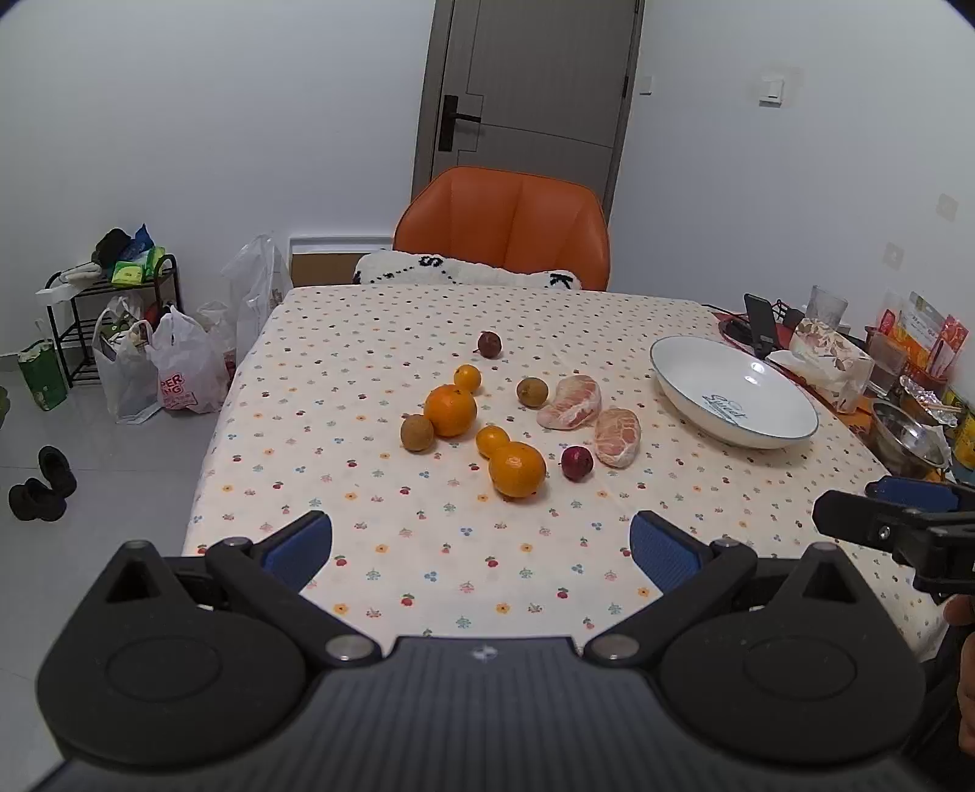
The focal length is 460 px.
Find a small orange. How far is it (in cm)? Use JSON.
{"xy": [451, 408], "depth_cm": 33.5}
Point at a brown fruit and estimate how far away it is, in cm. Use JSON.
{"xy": [418, 430], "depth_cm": 32.3}
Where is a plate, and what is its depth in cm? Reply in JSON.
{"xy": [732, 394], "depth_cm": 46.5}
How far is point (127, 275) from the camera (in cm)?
124.7
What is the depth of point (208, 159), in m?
1.310
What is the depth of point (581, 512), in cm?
29.9
